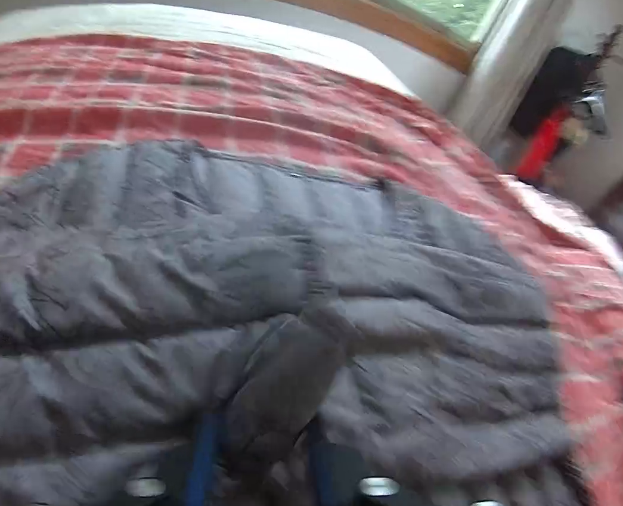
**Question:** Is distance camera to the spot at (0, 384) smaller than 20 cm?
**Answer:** yes

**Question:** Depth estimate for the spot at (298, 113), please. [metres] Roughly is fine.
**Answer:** about 0.37 m

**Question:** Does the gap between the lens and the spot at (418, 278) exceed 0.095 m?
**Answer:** yes

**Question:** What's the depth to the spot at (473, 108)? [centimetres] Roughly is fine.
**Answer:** about 173 cm

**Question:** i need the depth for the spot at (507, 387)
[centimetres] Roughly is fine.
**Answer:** about 21 cm

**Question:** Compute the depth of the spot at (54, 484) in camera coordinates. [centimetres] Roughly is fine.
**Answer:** about 8 cm

